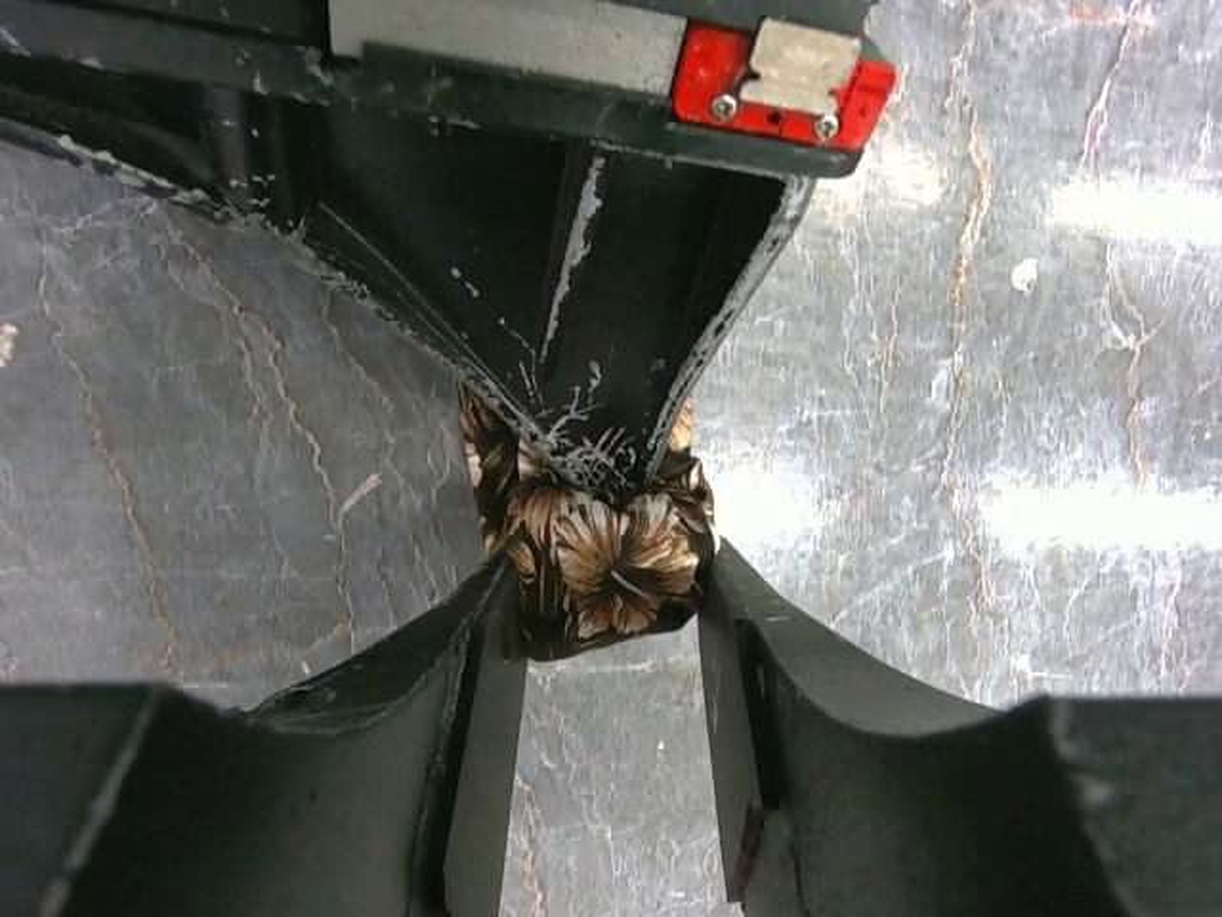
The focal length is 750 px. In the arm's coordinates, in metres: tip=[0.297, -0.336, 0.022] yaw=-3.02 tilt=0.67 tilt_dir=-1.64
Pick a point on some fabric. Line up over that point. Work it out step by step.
Fabric: at (613, 564)
Spot straight below the gripper: (613, 554)
Error right in the image ≈ -0.002 m
Error up in the image ≈ 0.006 m
Image right, in the arm's axes = (cos(yaw), sin(yaw)) = (cos(-3.02), sin(-3.02)) = (-0.993, -0.121)
Image up, in the arm's axes = (-sin(yaw), cos(yaw)) = (0.121, -0.993)
Move = error right × image right + error up × image up = -0.002 × (-0.993, -0.121) + 0.006 × (0.121, -0.993) = (0.003, -0.006) m
Goal = tip + move = (0.297, -0.336) + (0.003, -0.006) = (0.300, -0.342) m
Length of the move = √(0.003² + (-0.006)²) = 0.007 m
Lined up before moving (within 0.02 m)? 0.007 < 0.02, so yes
